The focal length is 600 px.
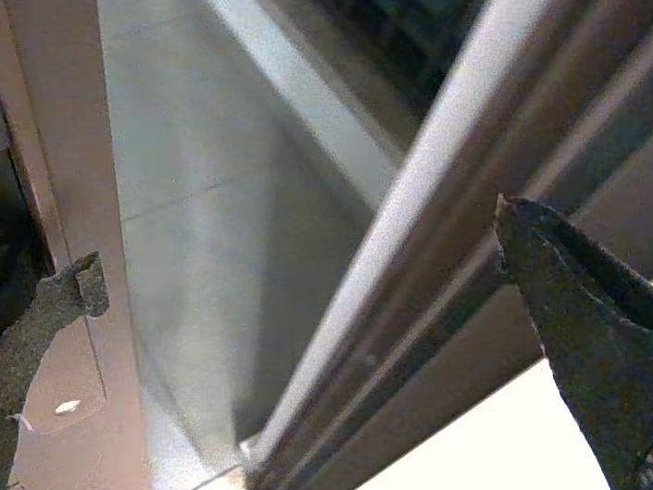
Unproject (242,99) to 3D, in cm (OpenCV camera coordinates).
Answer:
(-18.0, -30.8, 125.7)

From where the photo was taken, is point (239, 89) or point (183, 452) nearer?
point (183, 452)

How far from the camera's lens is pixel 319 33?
41.48 inches

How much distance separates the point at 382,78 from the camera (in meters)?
1.019

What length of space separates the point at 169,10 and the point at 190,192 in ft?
1.581

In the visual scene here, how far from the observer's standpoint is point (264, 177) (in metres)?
1.184

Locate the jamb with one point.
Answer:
(470,214)

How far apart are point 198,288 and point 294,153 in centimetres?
35.6

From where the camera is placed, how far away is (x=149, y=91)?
3.973 feet

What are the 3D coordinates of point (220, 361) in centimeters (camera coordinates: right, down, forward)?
(-18.0, 19.8, 100.1)

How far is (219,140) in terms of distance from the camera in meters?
1.198

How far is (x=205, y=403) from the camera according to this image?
37.92 inches

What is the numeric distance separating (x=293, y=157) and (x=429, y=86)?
1.090 feet

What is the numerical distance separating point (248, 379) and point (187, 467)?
0.172 metres

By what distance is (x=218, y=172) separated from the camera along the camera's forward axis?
1163 millimetres

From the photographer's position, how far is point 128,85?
1203 millimetres
